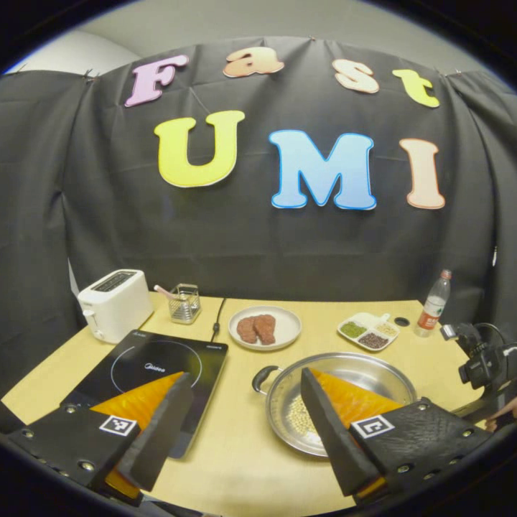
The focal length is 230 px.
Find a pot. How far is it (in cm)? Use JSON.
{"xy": [359, 368], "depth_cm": 42.5}
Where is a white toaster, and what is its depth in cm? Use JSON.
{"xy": [116, 306], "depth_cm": 57.7}
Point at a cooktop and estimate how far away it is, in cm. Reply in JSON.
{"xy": [148, 356], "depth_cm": 48.6}
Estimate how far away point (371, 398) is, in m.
0.097
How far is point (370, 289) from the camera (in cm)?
84.2
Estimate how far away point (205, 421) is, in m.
0.350
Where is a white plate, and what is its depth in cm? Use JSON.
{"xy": [289, 325], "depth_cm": 67.5}
